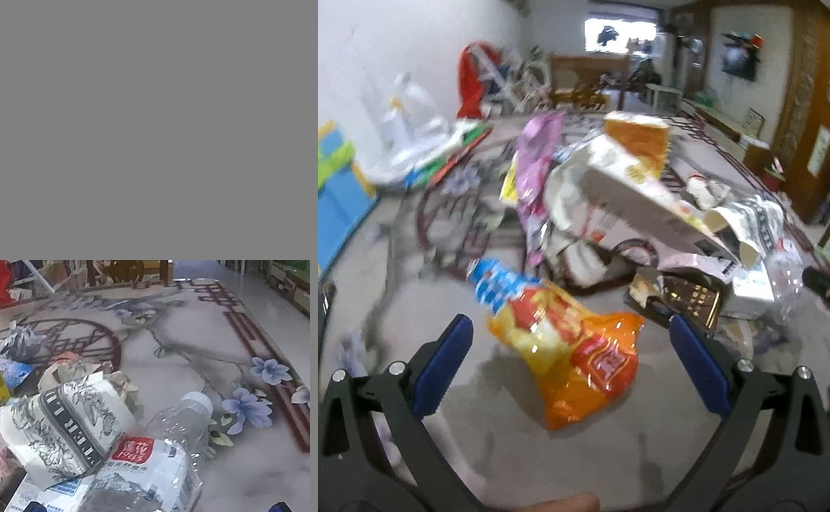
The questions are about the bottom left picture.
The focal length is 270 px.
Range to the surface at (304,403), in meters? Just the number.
0.275
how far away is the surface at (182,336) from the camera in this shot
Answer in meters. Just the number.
0.418
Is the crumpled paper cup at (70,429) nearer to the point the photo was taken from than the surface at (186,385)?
Yes.
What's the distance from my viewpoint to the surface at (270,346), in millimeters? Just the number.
388
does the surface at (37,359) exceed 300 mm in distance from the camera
Yes.
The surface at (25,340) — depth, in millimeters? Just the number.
363
